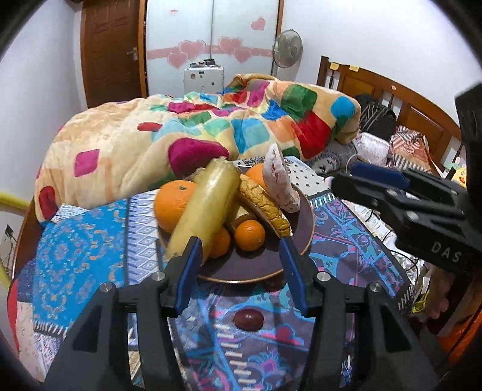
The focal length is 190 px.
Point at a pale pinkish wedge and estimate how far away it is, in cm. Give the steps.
Location: (279, 183)
Edges: (265, 185), (289, 176)
Span in the image = √((289 − 265)² + (185 − 176)²) = 26 px
Physical span ≈ 2.4 cm
Distance from the camera = focal length × physical span ÷ span in the image = 190 × 2.4 ÷ 26 = 17.5 cm
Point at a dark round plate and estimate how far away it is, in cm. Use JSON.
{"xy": [304, 229], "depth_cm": 20.9}
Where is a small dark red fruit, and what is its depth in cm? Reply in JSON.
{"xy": [248, 319], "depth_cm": 13.3}
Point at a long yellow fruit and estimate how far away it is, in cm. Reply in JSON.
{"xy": [208, 207], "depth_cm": 15.5}
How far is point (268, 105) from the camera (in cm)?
72.3
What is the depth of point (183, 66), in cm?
150.8
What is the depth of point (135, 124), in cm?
51.5
